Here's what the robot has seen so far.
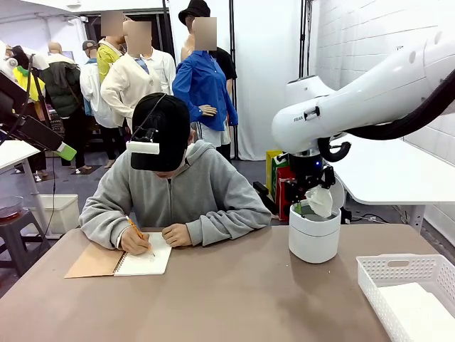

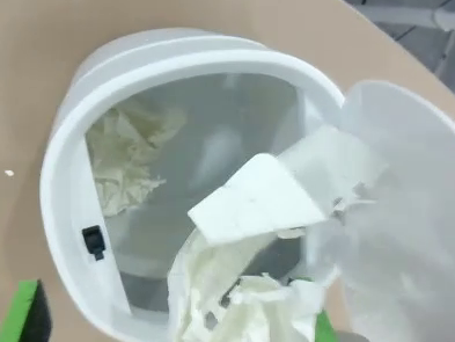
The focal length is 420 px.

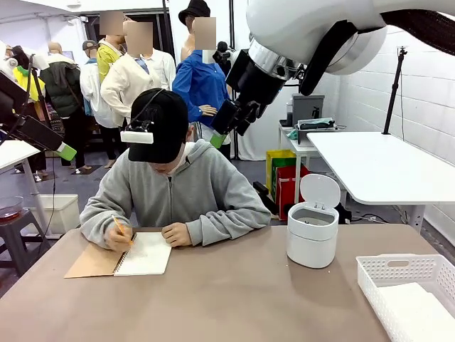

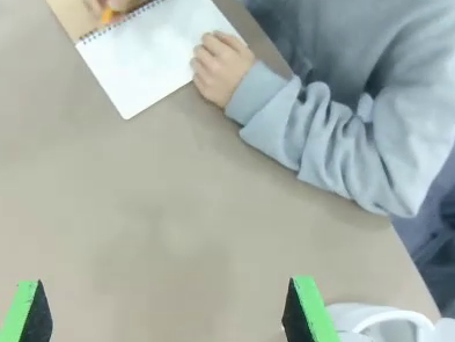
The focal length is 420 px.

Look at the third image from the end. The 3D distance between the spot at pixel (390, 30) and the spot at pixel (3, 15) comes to 51.5 inches.
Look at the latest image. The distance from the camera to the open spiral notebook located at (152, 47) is 22.8 inches.
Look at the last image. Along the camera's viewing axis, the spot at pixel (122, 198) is 20.9 inches out.
